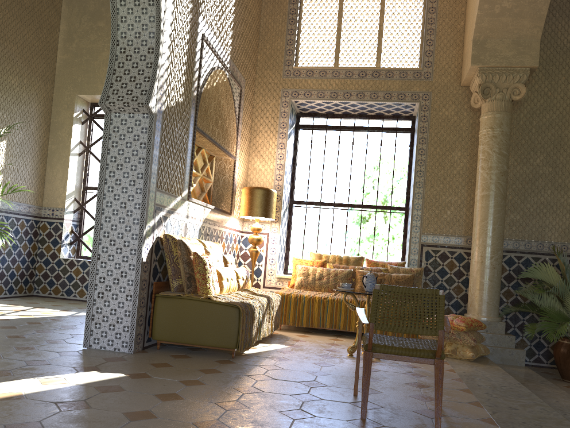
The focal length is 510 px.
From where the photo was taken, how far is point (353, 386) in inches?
222

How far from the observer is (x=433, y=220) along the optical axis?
35.4 ft

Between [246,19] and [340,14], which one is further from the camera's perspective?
[340,14]

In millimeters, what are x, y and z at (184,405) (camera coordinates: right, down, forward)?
(-888, 1688, 4393)

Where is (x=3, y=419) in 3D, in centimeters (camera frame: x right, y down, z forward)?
(-210, 153, 369)

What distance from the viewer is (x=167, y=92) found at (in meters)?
7.10

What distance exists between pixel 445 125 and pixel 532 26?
93.0 inches

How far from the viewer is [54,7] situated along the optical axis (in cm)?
1261

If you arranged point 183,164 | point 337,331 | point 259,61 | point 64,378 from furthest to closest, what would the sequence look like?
1. point 259,61
2. point 337,331
3. point 183,164
4. point 64,378

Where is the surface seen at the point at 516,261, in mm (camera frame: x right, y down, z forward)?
(4746, 981, 10412)

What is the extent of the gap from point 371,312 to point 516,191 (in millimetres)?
7351

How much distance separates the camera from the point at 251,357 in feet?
22.4

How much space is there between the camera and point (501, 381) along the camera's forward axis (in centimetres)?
662

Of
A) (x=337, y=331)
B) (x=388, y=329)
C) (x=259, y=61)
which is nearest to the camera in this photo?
(x=388, y=329)

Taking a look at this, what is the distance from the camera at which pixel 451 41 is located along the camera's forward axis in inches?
438

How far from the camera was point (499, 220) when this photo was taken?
9702 mm

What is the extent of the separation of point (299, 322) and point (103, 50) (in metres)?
8.15

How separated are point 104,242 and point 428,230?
6.83 m

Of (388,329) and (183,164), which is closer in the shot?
(388,329)

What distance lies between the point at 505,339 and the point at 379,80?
5.95 meters

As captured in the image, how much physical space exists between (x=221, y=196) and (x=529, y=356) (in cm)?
702

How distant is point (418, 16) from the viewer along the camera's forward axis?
38.0 ft

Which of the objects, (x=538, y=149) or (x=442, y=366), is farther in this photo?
(x=538, y=149)
